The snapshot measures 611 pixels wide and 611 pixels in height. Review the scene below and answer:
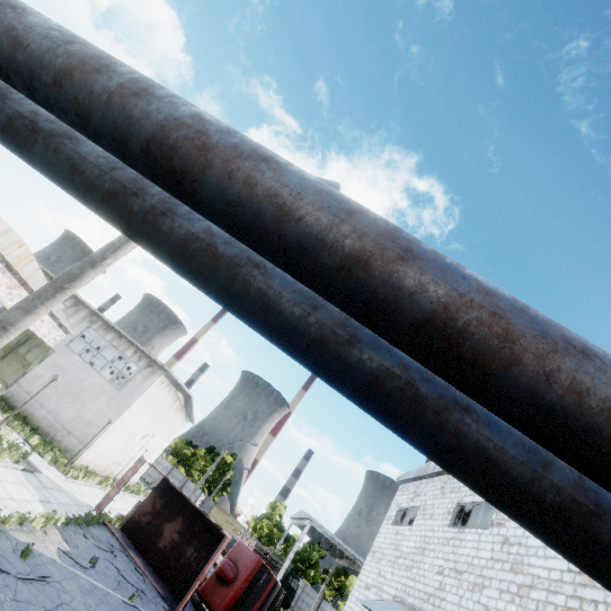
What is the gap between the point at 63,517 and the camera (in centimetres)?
1354

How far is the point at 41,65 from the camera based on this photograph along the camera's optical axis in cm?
223

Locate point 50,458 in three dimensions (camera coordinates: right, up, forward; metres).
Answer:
(-13.70, -8.11, 19.73)

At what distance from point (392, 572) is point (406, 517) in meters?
5.29

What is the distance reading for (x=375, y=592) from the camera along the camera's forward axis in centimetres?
1760

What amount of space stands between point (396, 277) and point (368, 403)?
1241 mm

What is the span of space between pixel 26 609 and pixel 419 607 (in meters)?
12.4

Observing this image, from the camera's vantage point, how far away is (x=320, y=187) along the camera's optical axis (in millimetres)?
1972

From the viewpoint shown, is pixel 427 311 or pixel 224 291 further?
pixel 224 291

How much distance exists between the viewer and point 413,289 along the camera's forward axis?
1.78m

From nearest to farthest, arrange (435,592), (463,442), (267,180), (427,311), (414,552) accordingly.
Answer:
(427,311) < (267,180) < (463,442) < (435,592) < (414,552)

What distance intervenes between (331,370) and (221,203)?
1.44 m

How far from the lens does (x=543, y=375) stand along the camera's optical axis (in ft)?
5.47

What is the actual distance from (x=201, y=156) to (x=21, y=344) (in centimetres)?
1491

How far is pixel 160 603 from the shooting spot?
1459 centimetres

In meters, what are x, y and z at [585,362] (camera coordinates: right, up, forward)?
(1.28, -0.25, 1.67)

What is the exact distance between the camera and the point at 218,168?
1984mm

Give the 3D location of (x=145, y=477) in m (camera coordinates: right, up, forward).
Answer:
(-22.49, -24.01, 52.12)

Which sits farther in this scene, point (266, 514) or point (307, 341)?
point (266, 514)

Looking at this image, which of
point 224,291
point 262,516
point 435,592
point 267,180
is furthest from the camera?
point 262,516

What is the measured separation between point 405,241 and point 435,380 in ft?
4.14

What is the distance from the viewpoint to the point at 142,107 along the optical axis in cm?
209
